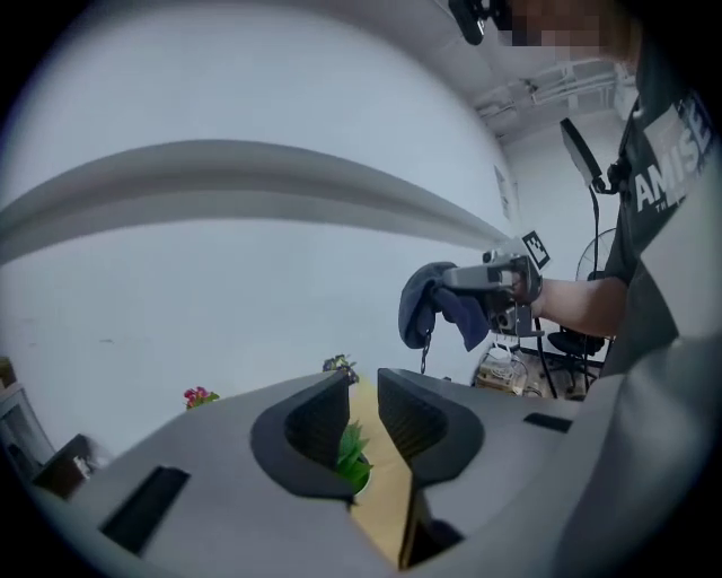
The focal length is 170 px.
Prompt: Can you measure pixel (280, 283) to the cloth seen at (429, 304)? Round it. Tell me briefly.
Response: Between pixel (280, 283) and the cloth seen at (429, 304), the distance is 18 inches.

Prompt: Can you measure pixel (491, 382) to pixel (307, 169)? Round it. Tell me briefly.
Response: Between pixel (491, 382) and pixel (307, 169), the distance is 70 inches.

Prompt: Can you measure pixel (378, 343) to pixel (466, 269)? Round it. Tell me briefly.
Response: Between pixel (378, 343) and pixel (466, 269), the distance is 23 inches.

